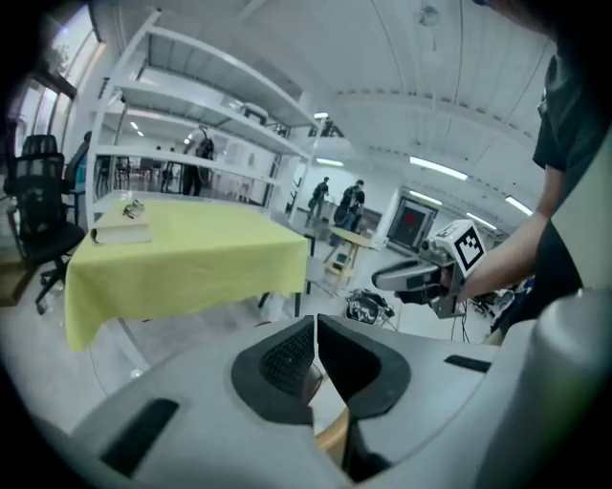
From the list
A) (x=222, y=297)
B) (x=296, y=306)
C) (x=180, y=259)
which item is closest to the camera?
(x=180, y=259)

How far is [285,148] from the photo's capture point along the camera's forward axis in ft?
4.925

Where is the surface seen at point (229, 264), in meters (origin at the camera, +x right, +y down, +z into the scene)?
(-0.261, 0.063, 0.430)

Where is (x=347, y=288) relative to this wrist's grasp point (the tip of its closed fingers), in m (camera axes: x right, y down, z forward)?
(0.510, 0.570, 1.847)

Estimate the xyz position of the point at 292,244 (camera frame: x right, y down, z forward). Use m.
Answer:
(-0.083, 0.001, 0.643)

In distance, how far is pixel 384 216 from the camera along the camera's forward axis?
4613 mm

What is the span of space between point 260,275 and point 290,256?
0.166m

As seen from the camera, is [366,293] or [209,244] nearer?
[209,244]

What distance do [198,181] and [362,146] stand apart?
405.6 cm

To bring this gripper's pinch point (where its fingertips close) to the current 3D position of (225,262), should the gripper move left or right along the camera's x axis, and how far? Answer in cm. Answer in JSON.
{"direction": "left", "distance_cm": 27.6}

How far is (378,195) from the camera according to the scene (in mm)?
4605

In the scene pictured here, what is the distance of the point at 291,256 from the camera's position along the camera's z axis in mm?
676

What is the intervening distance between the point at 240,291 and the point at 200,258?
0.732 ft

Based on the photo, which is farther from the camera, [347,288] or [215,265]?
[347,288]

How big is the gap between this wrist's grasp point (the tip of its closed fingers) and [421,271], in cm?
18.7

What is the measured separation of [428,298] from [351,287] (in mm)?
1894

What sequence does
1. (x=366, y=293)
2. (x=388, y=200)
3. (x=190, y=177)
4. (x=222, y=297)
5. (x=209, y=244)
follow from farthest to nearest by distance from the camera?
(x=388, y=200), (x=190, y=177), (x=366, y=293), (x=222, y=297), (x=209, y=244)

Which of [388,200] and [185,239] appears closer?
[185,239]

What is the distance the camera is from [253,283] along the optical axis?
21.70 inches

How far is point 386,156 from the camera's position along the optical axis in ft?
10.827

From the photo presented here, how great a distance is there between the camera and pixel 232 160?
4.387 m

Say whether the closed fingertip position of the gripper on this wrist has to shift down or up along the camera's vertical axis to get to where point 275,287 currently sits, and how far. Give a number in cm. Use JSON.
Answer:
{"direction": "down", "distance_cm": 15.8}

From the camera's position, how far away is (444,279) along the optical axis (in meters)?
0.181

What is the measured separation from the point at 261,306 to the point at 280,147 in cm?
172.6

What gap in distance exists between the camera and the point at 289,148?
1446 mm

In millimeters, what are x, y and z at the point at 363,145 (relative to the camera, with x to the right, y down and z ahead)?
(1434, -2689, 3346)

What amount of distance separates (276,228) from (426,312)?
8.325ft
